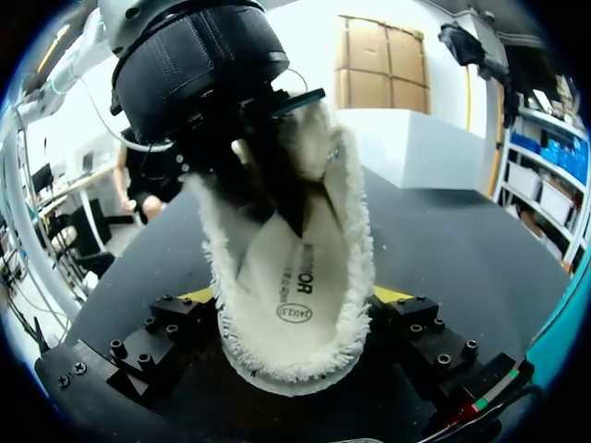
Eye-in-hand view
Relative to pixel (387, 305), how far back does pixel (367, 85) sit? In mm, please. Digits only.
1025
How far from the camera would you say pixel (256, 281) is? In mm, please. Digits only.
94
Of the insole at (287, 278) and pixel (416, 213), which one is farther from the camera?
pixel (416, 213)
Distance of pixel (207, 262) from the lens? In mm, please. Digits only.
154
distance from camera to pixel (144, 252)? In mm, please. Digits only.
160
